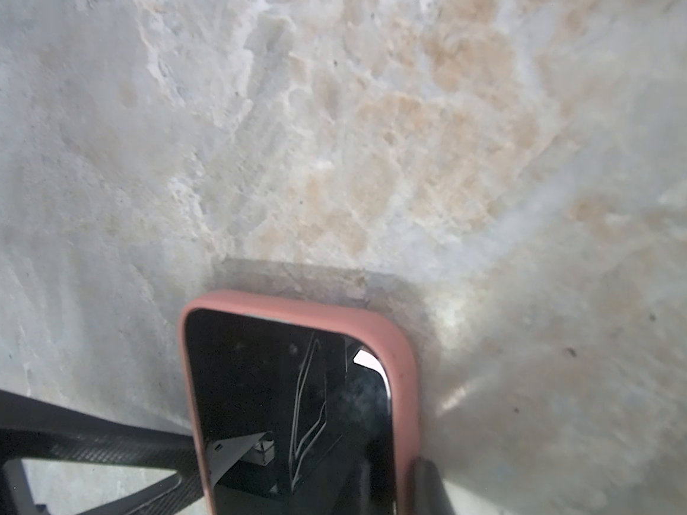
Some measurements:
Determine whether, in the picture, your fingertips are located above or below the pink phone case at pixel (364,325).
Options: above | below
below
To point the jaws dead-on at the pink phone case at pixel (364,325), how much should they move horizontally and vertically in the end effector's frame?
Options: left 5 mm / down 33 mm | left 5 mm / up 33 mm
left 5 mm / up 33 mm
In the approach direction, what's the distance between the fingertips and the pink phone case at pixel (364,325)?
14 mm
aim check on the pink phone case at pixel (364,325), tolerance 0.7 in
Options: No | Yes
No
